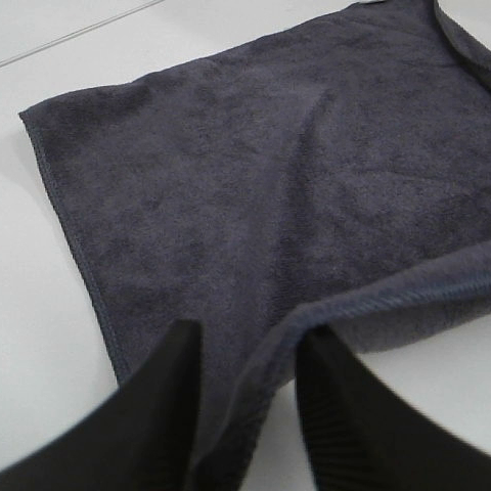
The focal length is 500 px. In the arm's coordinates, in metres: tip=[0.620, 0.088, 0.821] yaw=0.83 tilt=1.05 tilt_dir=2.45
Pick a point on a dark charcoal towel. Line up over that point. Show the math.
Dark charcoal towel: pixel (351, 171)
Going straight down, the gripper lands at: (258, 459)
Error right in the image ≈ 0.054 m
Error up in the image ≈ 0.153 m
Image right, in the arm's axes = (cos(yaw), sin(yaw)) = (cos(0.83), sin(0.83)) = (0.675, 0.738)
Image up, in the arm's axes = (-sin(yaw), cos(yaw)) = (-0.738, 0.675)
Move = error right × image right + error up × image up = 0.054 × (0.675, 0.738) + 0.153 × (-0.738, 0.675) = (-0.076, 0.143) m
Goal = tip + move = (0.620, 0.088) + (-0.076, 0.143) = (0.544, 0.231) m
Distance to move = √((-0.076)² + 0.143²) = 0.162 m
Lined up to begin with (within 0.02 m)? 0.162 ≥ 0.02, so no
